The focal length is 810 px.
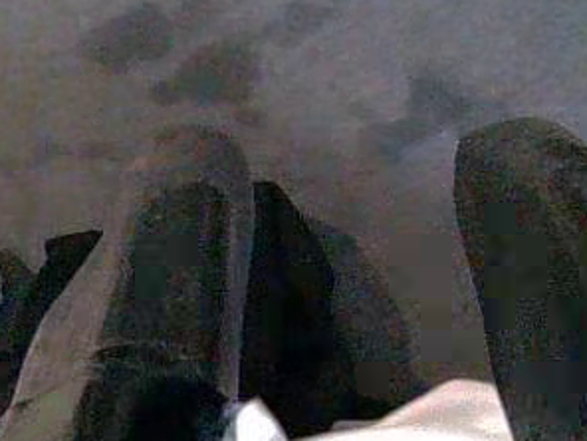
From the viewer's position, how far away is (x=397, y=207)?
31.0cm

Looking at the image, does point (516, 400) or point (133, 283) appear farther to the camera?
point (516, 400)

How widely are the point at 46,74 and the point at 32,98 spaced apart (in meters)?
0.013

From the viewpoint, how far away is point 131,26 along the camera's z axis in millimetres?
359

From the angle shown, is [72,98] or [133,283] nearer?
[133,283]

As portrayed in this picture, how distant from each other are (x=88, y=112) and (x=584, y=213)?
30.1 cm

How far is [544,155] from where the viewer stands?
0.082 metres

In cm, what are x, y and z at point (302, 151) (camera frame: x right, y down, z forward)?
(0.3, -2.8, 32.3)

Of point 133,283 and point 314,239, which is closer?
point 133,283

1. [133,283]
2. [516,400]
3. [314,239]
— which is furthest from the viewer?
[314,239]

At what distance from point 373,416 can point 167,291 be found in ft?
0.738

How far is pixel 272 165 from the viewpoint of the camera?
32.3 cm

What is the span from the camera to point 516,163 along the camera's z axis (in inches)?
3.33

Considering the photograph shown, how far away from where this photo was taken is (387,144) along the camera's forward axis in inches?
12.65

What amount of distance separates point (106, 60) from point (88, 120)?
0.030 meters

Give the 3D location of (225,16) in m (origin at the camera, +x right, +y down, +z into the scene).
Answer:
(-0.031, -0.091, 0.354)

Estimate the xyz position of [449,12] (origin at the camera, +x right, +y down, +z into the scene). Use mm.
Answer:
(65, -88, 345)

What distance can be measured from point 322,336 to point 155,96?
0.131 m

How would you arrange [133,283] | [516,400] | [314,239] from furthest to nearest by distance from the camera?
1. [314,239]
2. [516,400]
3. [133,283]

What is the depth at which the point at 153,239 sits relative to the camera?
0.223ft

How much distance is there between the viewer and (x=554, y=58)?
1.093 ft

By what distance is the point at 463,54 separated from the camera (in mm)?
336

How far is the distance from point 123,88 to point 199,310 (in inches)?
11.84
